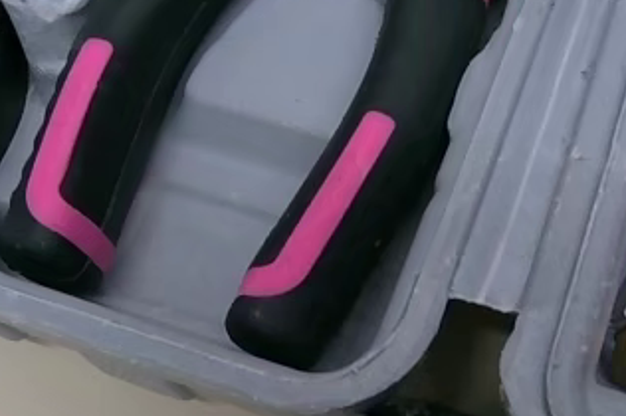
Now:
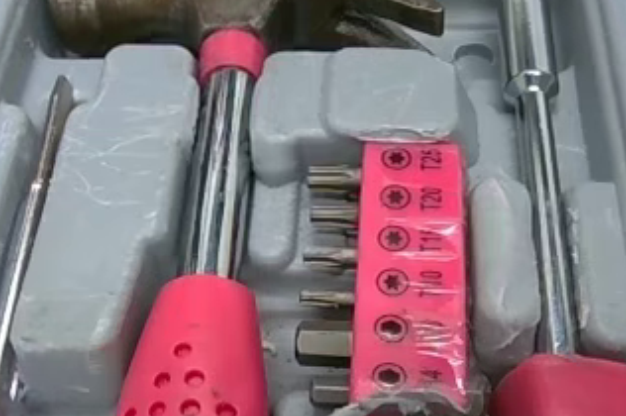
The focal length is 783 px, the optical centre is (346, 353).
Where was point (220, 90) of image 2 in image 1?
out of view
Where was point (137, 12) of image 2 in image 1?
out of view
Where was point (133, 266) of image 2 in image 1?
out of view
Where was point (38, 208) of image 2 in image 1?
out of view
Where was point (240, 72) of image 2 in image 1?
out of view
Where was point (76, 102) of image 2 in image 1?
out of view
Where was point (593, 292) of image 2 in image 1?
out of view
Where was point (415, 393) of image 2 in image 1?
out of view
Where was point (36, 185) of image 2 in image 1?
out of view
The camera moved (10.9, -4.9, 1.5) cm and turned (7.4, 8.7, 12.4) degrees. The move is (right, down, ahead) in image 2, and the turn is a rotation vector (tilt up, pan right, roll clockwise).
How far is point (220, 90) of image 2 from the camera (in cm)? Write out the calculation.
Match in image 1: out of view, so can't triangulate
Depth by eye ≈ 12.5 cm
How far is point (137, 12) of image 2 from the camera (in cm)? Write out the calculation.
Match in image 1: out of view, so can't triangulate
Depth by eye ≈ 13.7 cm
